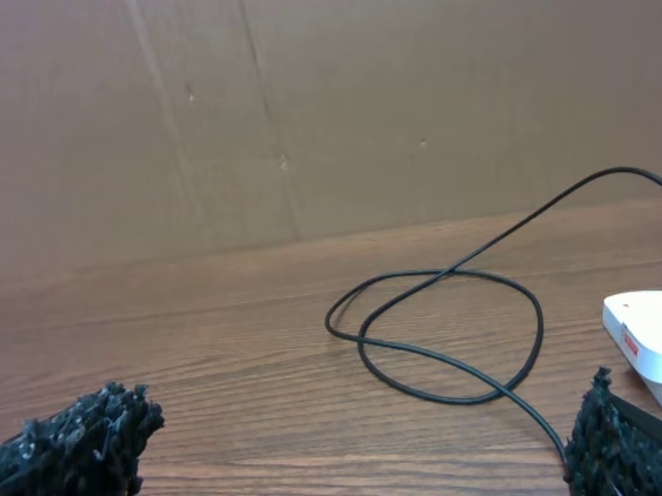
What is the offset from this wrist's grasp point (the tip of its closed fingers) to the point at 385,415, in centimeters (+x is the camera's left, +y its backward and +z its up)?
(-3.4, -23.4, -8.9)

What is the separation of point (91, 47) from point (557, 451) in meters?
0.68

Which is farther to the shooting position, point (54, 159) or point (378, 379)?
point (54, 159)

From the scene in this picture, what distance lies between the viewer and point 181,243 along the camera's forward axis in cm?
70.1

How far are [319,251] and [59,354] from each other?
32.3 cm

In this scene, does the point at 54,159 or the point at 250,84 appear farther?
the point at 54,159

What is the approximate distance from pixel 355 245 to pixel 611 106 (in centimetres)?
36.6

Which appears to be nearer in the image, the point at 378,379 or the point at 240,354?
the point at 378,379

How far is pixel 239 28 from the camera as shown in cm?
55.8

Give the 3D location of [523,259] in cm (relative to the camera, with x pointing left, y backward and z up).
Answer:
(-21.3, -48.0, -1.3)

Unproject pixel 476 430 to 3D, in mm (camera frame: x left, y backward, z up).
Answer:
(-100, -299, -125)

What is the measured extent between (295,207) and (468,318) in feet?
1.05

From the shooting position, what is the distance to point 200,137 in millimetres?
625

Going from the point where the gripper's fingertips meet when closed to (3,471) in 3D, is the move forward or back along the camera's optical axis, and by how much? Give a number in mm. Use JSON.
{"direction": "back", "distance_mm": 32}

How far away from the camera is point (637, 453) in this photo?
7.2 cm

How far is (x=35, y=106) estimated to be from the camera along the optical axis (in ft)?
2.11

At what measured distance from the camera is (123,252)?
0.72 metres

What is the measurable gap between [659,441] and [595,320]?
349 millimetres

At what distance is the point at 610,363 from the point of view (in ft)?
1.06

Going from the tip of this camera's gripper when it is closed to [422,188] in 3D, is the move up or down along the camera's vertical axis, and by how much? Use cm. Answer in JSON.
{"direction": "up", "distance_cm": 11.7}

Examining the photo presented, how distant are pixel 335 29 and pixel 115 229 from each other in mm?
444

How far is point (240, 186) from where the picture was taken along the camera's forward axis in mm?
648

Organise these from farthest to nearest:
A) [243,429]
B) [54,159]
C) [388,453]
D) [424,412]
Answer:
[54,159]
[243,429]
[424,412]
[388,453]

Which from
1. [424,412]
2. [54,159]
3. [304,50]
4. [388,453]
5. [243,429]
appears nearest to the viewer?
[388,453]

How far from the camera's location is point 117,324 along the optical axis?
1.806 feet

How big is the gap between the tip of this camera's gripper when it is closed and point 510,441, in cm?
23.9

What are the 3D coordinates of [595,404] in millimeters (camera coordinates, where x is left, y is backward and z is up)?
(-53, -85, -31)
